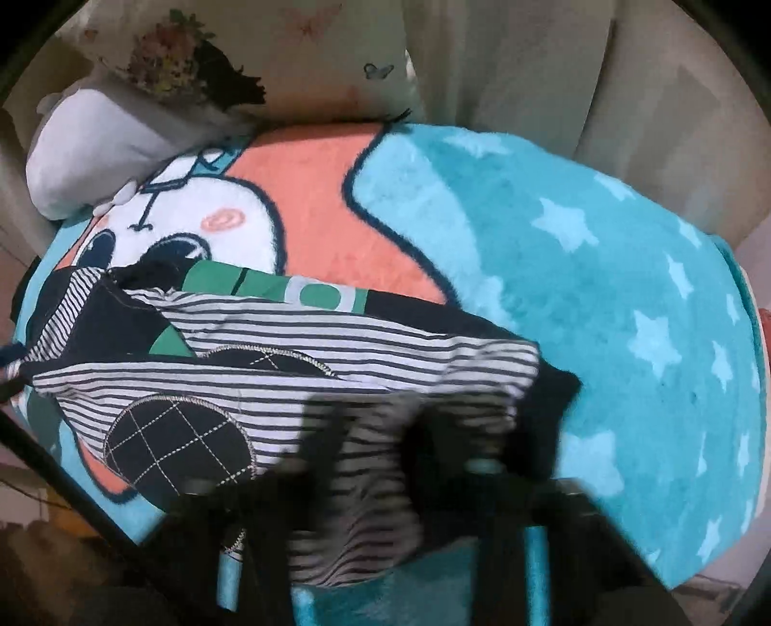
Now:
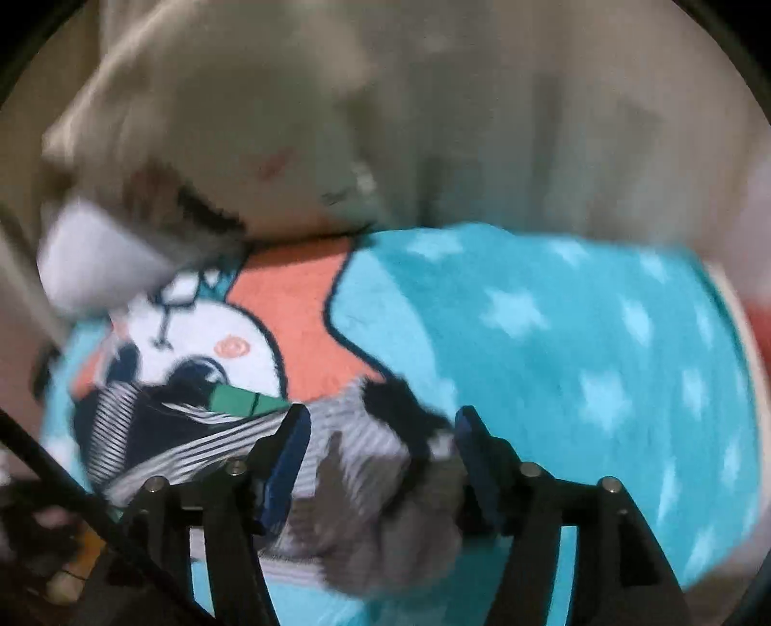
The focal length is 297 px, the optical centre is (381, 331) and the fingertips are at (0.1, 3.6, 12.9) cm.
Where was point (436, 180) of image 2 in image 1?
[476, 95]
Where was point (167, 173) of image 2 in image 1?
[186, 27]
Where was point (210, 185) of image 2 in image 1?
[233, 44]
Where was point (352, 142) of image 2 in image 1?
[402, 17]
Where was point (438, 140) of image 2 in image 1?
[487, 49]
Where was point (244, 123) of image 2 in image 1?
out of view
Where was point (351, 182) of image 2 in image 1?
[399, 57]
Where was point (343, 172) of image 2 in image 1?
[392, 43]
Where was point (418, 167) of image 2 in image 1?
[462, 70]
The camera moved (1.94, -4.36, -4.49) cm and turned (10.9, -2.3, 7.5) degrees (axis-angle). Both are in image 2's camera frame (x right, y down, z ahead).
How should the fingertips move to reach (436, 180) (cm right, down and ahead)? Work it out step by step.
Same point in image 1: (476, 95)
Lens distortion: too large to triangulate
Estimated depth ≈ 29.2 cm
Right of the camera ≈ 6.1 cm
Down from the camera ≈ -16.6 cm
From the fingertips = (right, down, depth) − fingertips = (6.1, -16.6, 29.2) − (0.1, 3.6, 12.9) = (6.0, -20.2, 16.3) cm
Between the fingers? no
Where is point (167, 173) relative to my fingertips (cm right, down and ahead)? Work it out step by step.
Same point in image 1: (186, 27)
Lens distortion: too large to triangulate
Estimated depth ≈ 18.5 cm
Right of the camera ≈ -19.2 cm
Down from the camera ≈ -14.2 cm
From the fingertips = (right, down, depth) − fingertips = (-19.2, -14.2, 18.5) − (0.1, 3.6, 12.9) = (-19.3, -17.8, 5.6) cm
Between the fingers? no
